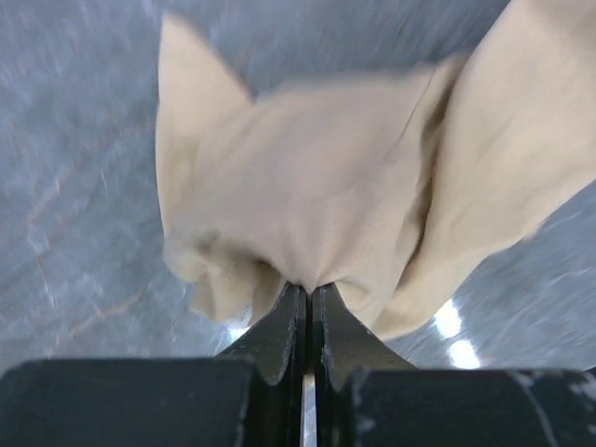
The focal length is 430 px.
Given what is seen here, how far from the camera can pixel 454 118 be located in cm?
26.2

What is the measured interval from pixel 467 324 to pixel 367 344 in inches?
10.00

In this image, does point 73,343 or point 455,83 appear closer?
point 455,83

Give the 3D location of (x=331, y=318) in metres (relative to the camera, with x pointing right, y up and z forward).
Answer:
(0.008, -0.022, 0.100)

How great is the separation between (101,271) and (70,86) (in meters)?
0.133

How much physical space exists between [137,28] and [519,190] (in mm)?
280

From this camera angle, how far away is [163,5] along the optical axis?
1.006 ft

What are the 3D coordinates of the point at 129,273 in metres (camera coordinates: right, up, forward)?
(-0.120, -0.036, 0.310)

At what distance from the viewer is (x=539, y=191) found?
253mm

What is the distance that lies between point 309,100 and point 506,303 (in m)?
0.205

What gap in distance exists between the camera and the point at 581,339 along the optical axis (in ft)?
1.006

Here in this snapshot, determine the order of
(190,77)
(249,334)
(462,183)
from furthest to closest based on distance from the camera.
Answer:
(190,77) > (462,183) > (249,334)

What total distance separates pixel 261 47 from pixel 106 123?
0.404 ft

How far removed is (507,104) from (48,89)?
1.016ft

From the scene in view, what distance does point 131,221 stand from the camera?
30.9 centimetres

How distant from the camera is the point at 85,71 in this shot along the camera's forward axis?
30.8cm

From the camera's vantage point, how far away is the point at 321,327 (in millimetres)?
96

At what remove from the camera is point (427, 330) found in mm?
308

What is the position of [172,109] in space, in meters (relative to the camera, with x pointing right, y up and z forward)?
(-0.086, 0.079, 0.299)

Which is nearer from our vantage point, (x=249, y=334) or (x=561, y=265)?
(x=249, y=334)

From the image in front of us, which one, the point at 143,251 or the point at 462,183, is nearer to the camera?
the point at 462,183

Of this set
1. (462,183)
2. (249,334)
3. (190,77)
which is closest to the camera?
(249,334)

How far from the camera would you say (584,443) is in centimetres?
2.9
